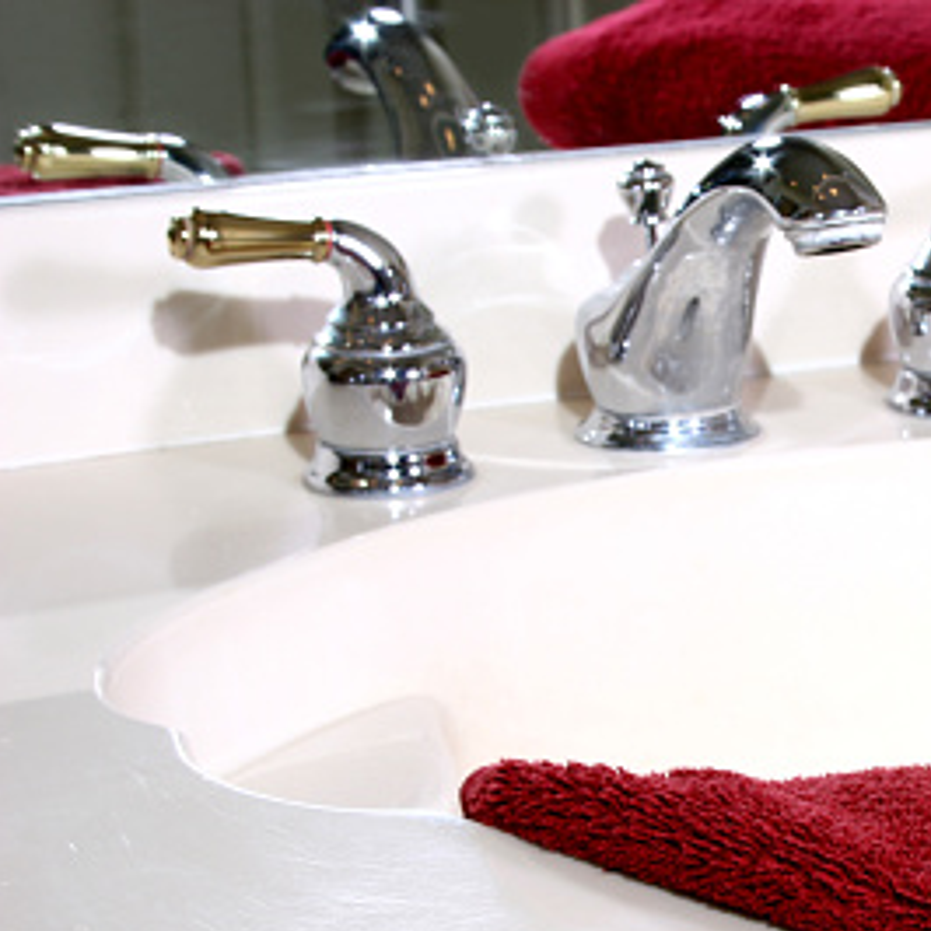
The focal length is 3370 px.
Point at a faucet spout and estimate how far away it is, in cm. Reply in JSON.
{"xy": [712, 295], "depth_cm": 94.9}
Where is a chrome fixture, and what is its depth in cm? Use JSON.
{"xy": [355, 355], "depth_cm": 91.1}
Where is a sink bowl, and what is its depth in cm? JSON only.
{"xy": [929, 617], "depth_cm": 95.9}
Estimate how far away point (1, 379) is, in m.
0.939
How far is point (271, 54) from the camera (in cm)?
93.7
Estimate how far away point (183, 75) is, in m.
0.927
